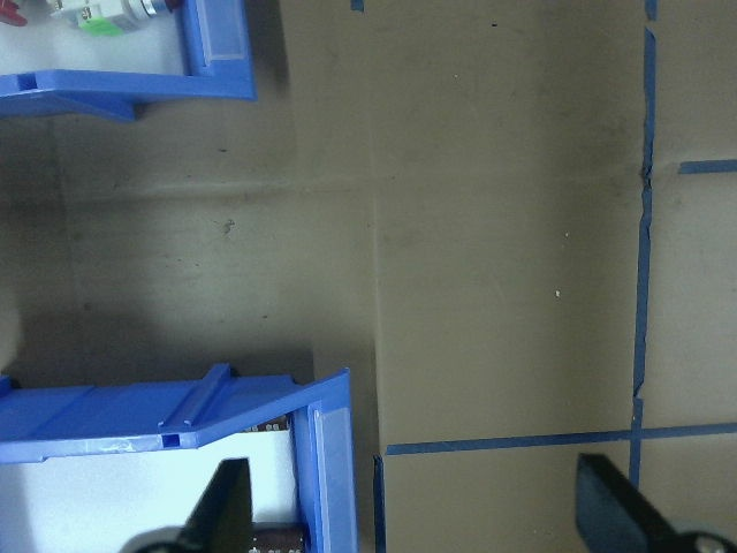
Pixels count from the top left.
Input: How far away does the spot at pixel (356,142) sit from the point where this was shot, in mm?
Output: Estimated at 436 mm.
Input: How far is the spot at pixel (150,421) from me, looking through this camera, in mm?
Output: Maybe 365 mm.
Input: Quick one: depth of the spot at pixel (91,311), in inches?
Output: Estimated at 17.7 in.
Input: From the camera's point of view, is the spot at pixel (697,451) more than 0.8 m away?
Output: No
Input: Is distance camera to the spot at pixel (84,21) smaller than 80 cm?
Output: Yes
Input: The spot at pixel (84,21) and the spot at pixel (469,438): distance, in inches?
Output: Estimated: 17.8 in.
